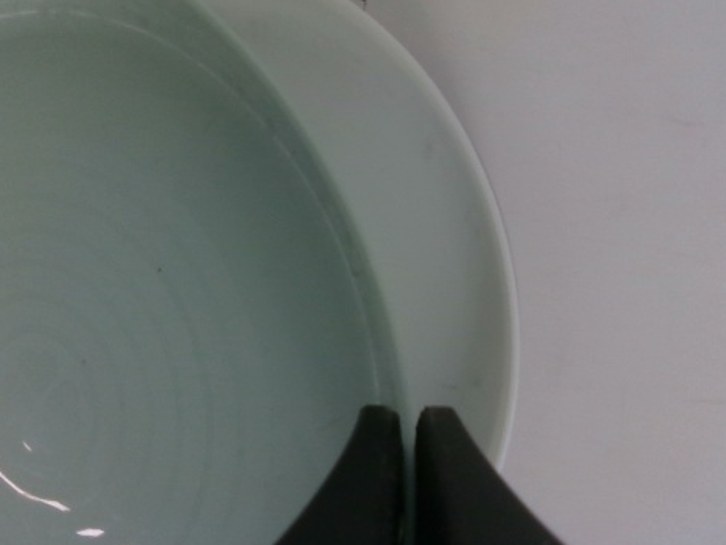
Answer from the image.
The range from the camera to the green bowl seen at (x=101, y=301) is 158 mm.
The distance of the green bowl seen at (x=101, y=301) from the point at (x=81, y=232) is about 16 mm.
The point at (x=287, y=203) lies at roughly 156 mm from the camera.
